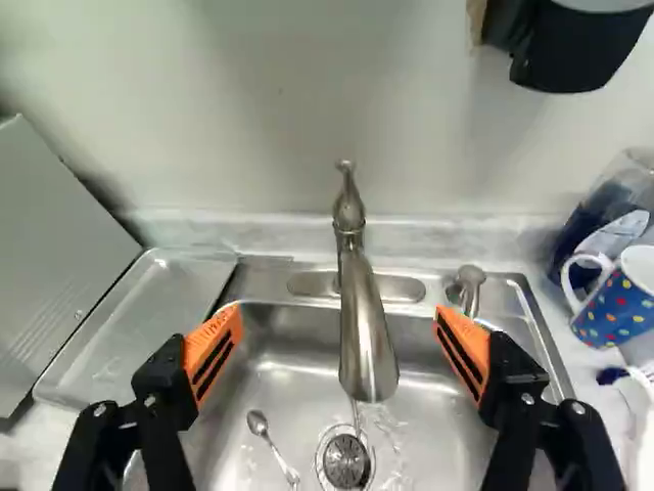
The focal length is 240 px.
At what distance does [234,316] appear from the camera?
169 mm

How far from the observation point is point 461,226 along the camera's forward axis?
433mm

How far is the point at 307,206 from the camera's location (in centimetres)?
48.0

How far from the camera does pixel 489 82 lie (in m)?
0.30

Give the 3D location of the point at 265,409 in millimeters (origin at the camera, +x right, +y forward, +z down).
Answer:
(-154, 527, 334)

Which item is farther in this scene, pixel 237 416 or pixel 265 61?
pixel 237 416

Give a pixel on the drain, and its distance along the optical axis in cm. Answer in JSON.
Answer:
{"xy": [346, 461], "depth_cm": 46.6}

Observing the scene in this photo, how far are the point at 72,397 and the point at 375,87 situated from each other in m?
0.65

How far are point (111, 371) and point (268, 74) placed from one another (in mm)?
525

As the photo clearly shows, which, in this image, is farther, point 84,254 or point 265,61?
point 84,254

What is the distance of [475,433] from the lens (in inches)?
17.66

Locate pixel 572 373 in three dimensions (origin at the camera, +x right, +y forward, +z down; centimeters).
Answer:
(33.5, 33.6, 16.8)

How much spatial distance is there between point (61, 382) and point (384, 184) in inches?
25.07

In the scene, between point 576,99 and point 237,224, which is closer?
point 576,99

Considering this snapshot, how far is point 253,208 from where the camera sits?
50.2cm

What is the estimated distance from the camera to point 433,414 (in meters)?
0.49

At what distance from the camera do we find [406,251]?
48.9cm

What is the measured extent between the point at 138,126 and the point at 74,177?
5.81 inches
